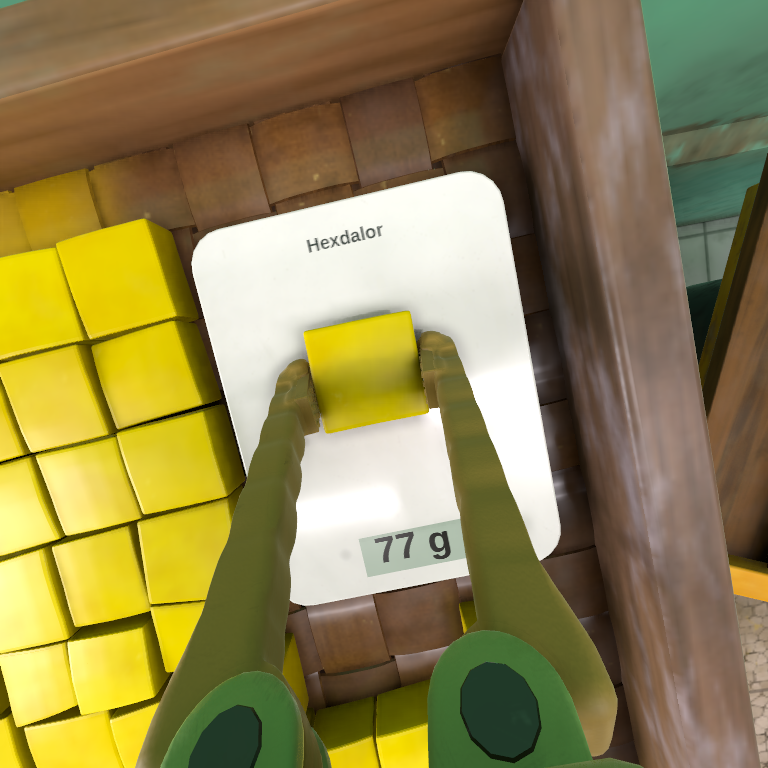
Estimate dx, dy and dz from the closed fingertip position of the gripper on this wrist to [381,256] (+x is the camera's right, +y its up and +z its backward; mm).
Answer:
(7, 60, -6)

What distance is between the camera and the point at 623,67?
0.452 ft

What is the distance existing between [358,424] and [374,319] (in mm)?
49

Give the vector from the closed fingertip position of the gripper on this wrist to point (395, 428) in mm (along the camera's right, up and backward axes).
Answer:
(14, -32, -15)

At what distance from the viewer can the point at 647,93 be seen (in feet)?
0.455

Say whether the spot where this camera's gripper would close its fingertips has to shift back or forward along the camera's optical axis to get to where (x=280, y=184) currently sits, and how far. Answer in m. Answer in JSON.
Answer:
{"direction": "forward", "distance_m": 0.021}

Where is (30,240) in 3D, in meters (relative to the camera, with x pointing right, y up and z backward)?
(-0.208, 0.084, -0.199)

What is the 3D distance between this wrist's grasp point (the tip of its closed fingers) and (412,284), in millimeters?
52

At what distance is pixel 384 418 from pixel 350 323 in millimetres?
47

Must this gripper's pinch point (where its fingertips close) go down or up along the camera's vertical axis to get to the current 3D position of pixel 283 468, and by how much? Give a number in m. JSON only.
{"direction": "down", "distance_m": 0.033}

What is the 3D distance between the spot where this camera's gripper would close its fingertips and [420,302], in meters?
0.046

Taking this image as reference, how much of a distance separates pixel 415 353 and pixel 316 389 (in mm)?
49

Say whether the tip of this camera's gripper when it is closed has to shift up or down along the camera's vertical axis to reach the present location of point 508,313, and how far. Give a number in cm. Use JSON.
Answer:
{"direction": "up", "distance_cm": 3.0}

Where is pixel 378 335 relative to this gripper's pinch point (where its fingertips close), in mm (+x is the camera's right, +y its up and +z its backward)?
(5, 15, 18)

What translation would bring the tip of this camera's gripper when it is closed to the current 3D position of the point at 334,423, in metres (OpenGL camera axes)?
(-0.015, -0.026, 0.015)

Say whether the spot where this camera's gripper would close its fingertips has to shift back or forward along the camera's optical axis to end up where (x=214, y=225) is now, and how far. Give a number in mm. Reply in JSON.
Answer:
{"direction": "forward", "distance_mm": 25}

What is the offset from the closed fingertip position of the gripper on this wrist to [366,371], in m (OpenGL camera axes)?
(0.000, -0.001, 0.017)

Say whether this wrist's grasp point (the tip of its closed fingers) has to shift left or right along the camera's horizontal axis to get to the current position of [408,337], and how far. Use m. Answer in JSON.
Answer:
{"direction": "right", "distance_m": 0.019}

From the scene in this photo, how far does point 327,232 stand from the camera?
0.584ft

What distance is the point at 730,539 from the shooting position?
356mm
